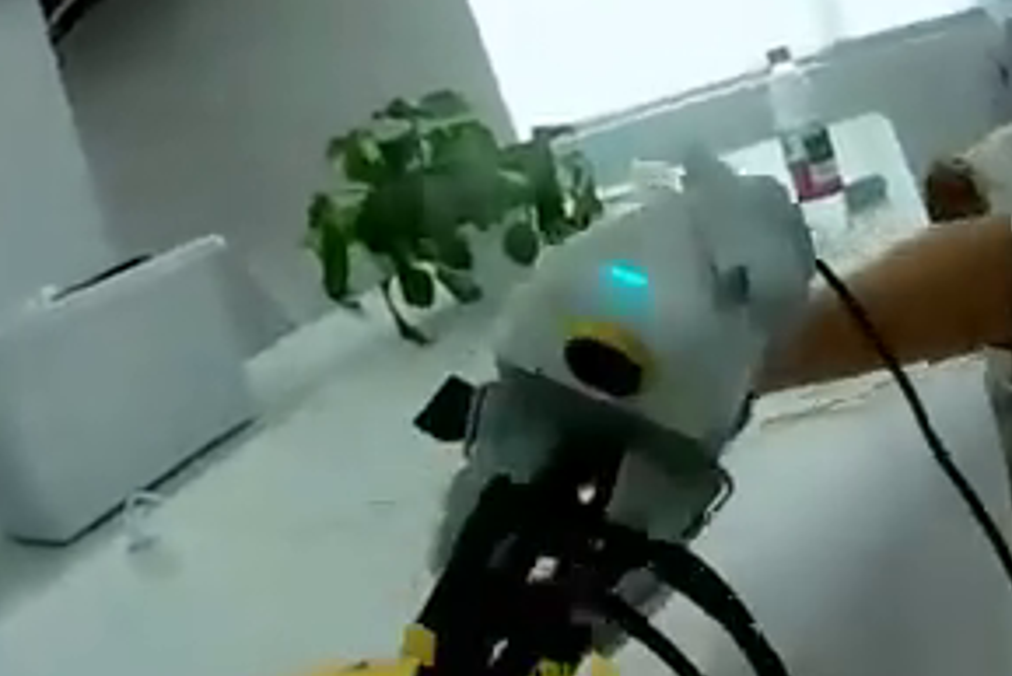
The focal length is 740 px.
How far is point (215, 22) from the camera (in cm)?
334.4
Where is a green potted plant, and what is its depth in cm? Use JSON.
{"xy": [435, 190], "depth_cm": 98.9}
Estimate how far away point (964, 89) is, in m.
1.83
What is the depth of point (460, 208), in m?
1.00
